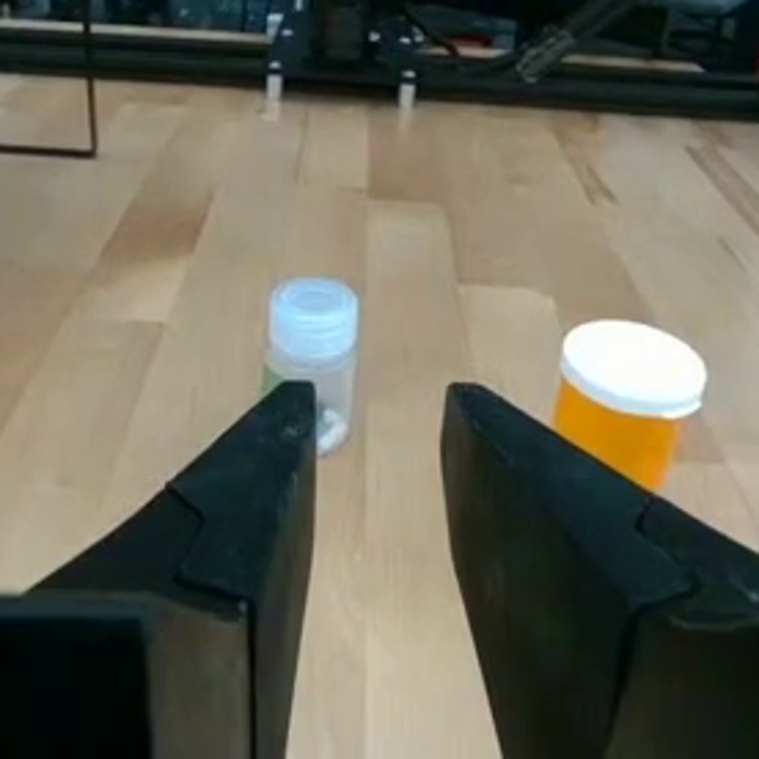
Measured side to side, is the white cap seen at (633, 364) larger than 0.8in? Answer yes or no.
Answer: Yes.
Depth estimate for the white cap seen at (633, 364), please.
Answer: Roughly 11.1in.
